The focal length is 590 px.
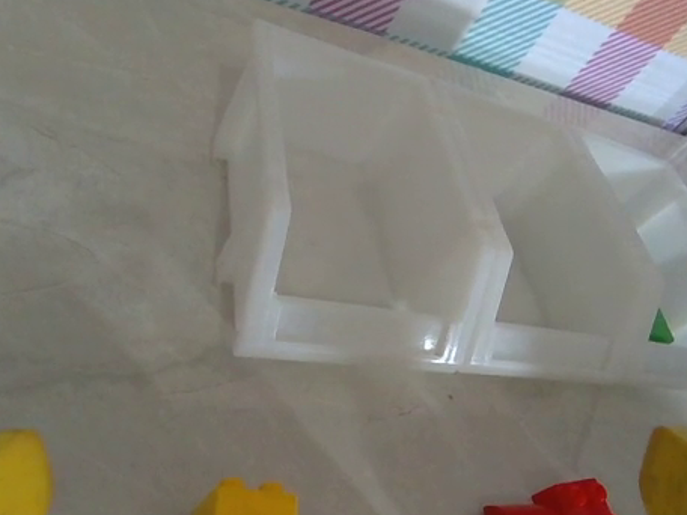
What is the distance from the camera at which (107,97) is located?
348 mm

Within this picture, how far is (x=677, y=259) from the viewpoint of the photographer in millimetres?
454

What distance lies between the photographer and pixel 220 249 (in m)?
0.32

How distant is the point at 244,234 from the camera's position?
0.28m

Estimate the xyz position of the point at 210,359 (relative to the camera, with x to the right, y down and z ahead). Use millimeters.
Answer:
(-62, 48, 278)

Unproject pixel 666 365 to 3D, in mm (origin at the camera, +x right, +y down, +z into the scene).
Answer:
(207, 69, 380)

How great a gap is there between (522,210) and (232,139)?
0.23 meters

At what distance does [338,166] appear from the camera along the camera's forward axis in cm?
40.5

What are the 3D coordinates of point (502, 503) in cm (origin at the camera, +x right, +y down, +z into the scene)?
(8.1, 12.6, 30.6)

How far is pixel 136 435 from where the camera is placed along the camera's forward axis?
242 millimetres

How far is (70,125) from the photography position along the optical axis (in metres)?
0.32

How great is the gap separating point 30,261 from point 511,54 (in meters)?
0.56

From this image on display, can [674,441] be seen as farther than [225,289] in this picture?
No

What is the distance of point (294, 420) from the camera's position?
28.0 cm

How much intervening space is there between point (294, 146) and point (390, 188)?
0.07m

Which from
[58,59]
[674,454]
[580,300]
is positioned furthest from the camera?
[580,300]

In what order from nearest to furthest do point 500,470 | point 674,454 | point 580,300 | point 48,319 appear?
1. point 674,454
2. point 48,319
3. point 500,470
4. point 580,300

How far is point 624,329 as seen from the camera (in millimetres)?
356

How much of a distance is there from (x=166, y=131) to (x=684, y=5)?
2.025 ft

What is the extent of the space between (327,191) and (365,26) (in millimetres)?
271

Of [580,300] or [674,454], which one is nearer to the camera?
[674,454]

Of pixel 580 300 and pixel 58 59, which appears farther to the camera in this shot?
pixel 580 300

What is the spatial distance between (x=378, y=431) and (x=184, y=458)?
0.10 m
